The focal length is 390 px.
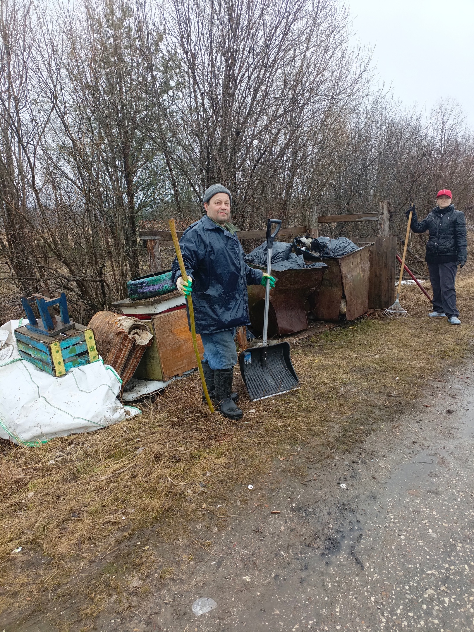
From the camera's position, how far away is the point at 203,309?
3.21 m

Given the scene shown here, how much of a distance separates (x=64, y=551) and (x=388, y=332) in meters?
4.89

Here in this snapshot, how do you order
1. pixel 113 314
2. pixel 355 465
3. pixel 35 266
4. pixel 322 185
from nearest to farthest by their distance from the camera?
pixel 355 465 < pixel 113 314 < pixel 35 266 < pixel 322 185

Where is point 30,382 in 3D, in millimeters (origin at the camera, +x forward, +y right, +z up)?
(3332, -1782, -574)

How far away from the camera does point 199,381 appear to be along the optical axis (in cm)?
411

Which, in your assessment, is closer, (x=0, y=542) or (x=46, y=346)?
(x=0, y=542)

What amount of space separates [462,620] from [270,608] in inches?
32.3

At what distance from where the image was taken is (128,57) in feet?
18.7

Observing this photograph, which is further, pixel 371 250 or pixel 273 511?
pixel 371 250

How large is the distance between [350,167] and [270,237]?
857 cm

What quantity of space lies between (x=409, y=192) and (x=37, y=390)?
11704 mm

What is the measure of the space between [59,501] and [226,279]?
198cm

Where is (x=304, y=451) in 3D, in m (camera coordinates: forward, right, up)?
(2.94, 0.51, -1.03)

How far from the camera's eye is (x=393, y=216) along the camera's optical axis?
11375 mm

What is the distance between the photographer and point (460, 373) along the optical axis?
424 cm

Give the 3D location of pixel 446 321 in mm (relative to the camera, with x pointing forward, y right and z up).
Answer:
(6051, 3272, -94)

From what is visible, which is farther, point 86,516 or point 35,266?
point 35,266

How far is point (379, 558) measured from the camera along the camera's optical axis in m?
1.99

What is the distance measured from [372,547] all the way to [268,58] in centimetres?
698

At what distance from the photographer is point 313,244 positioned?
6008mm

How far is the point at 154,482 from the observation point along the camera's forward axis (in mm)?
2623

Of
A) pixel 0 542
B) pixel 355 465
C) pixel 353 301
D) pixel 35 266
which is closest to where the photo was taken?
pixel 0 542

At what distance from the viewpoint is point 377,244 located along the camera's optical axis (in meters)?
6.52
